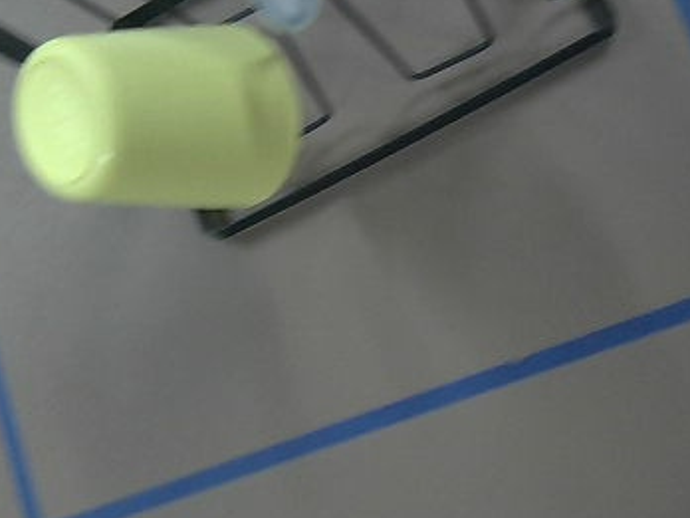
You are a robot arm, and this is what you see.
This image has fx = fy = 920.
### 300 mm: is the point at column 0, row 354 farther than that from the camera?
Yes

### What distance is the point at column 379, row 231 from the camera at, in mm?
About 455 mm

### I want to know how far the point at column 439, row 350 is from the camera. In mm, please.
About 437 mm

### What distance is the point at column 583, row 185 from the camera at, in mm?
About 427 mm

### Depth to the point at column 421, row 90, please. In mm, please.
About 458 mm

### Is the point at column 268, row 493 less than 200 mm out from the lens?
No

